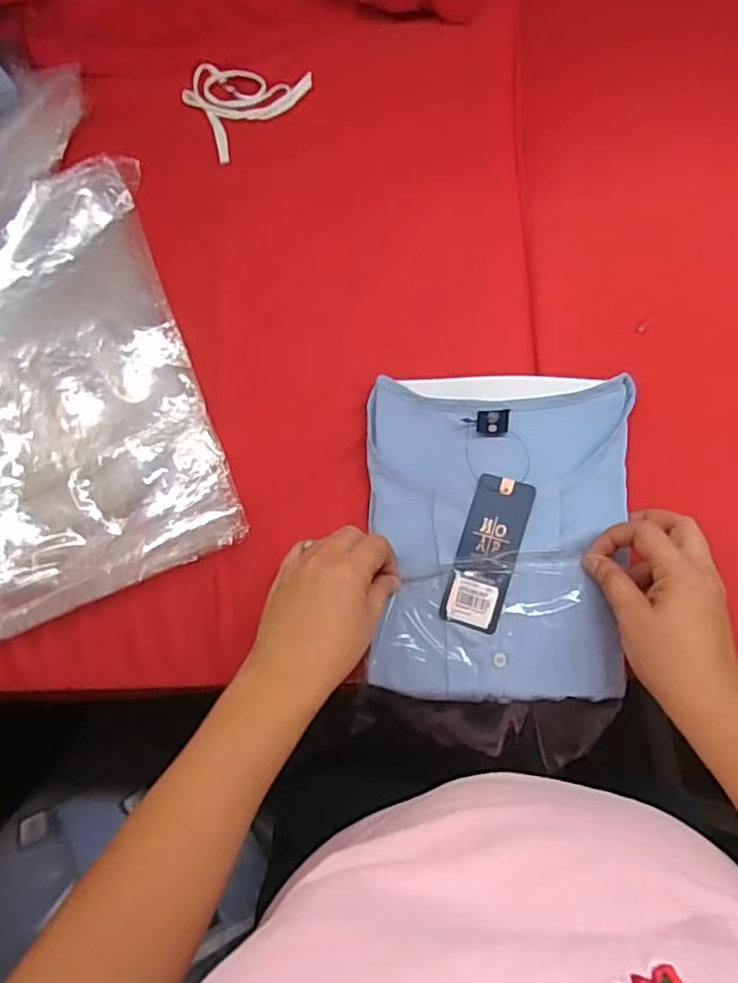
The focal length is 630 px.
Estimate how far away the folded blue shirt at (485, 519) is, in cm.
50.8
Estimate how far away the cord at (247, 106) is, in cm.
62.7
